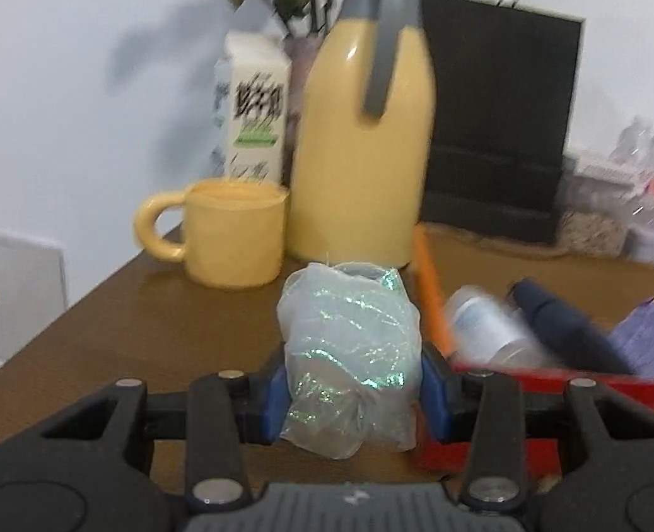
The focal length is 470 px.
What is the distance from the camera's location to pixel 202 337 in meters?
0.34

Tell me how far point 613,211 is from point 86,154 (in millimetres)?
855

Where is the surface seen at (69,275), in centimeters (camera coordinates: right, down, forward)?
(-51.5, 2.5, 84.3)

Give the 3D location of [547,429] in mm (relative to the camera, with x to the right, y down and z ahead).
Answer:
(50, 38, 95)

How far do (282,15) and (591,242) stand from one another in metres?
0.50

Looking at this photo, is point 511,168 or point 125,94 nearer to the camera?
point 511,168

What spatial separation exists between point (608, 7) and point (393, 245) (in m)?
0.53

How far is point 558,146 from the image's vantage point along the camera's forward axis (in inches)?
21.10

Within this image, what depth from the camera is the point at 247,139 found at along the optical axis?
20.89 inches

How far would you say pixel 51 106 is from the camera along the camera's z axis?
72.8 centimetres

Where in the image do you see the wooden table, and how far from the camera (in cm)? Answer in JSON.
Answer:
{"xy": [108, 321], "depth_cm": 33.5}

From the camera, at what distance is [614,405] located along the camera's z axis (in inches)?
3.24

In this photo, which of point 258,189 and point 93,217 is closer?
point 258,189

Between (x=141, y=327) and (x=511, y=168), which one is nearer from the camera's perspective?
(x=141, y=327)

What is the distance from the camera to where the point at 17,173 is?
78.3cm

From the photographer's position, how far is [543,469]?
0.688 ft

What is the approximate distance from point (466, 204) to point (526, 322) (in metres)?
0.32

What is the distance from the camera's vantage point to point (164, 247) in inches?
16.95
